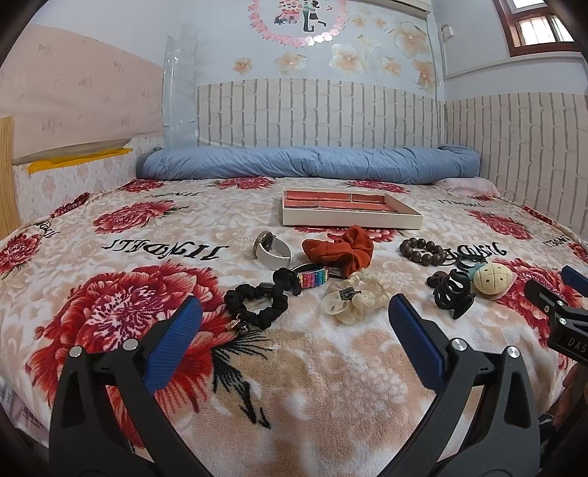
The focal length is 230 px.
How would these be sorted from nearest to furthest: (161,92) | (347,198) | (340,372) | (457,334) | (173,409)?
(173,409), (340,372), (457,334), (347,198), (161,92)

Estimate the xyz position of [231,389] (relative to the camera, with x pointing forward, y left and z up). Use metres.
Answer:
(0.130, 0.045, -0.112)

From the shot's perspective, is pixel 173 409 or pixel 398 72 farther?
pixel 398 72

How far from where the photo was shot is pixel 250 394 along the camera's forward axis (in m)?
0.128

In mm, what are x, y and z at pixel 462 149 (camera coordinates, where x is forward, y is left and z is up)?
(1038, -1036, 520)

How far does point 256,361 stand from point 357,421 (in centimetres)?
9.2

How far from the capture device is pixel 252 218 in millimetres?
511

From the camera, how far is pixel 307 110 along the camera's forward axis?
1.334 m

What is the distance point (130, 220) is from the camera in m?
0.478

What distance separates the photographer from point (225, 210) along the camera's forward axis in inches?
21.71

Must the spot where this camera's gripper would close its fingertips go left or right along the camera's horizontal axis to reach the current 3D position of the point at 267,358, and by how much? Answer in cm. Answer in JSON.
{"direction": "left", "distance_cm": 2.1}

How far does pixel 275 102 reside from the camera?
1310mm

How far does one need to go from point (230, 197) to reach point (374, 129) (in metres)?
1.180

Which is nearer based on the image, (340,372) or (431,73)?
(340,372)

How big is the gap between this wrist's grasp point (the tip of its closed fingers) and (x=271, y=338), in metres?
0.083

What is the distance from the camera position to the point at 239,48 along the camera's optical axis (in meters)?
1.141

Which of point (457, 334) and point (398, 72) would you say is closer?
point (457, 334)

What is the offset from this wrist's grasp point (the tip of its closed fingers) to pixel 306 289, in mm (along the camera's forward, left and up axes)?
(139, -16, -33)

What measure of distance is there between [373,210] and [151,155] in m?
1.194

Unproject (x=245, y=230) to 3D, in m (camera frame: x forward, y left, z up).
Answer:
(0.444, 0.096, 0.006)

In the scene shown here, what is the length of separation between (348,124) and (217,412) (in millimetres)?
1572

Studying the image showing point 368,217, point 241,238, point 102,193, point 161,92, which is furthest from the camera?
point 161,92

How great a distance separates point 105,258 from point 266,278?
299mm

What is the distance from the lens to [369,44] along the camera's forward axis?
1.122 meters

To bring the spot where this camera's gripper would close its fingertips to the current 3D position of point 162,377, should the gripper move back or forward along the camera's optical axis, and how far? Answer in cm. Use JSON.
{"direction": "back", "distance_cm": 6.9}

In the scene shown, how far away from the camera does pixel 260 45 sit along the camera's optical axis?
44.75 inches

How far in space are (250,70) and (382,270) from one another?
152.1cm
